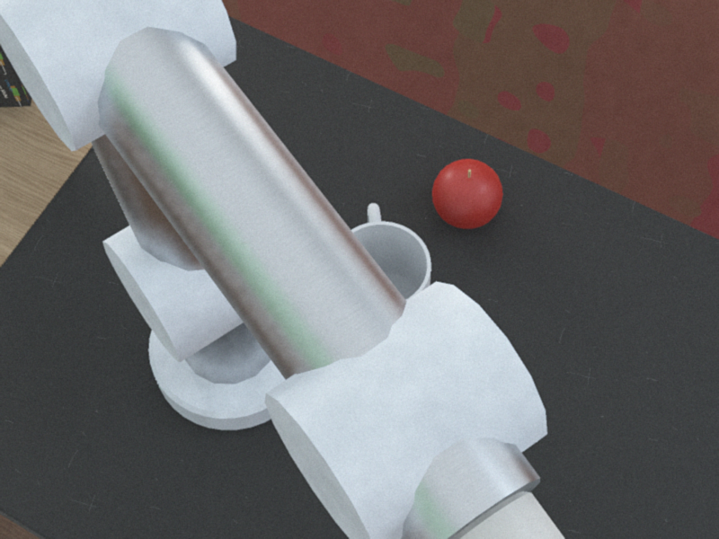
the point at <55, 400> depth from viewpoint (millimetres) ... 1061
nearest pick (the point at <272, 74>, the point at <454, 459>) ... point at <454, 459>
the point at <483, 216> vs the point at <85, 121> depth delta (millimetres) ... 380
